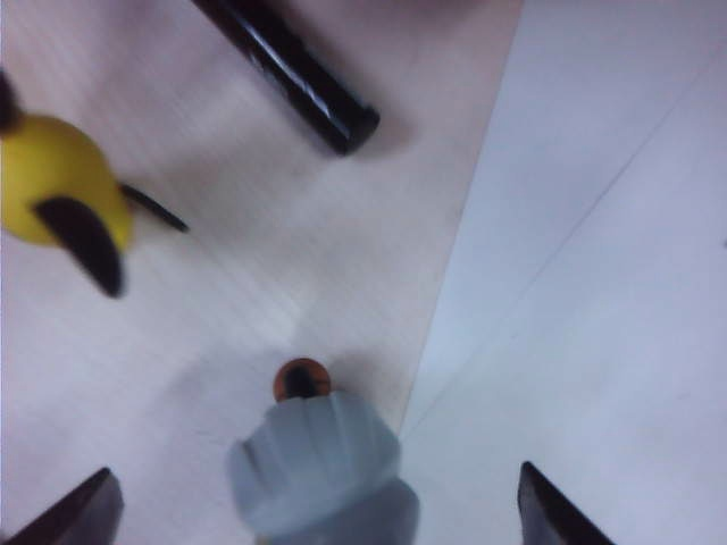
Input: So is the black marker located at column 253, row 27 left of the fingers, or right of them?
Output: left
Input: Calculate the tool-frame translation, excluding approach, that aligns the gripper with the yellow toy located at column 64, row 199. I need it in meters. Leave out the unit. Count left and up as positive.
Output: [0.058, 0.036]
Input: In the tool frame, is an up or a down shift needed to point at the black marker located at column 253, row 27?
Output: up
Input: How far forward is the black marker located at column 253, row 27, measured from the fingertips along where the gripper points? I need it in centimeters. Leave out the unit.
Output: 10.8
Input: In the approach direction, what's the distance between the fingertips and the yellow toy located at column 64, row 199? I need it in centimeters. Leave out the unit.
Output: 4.0
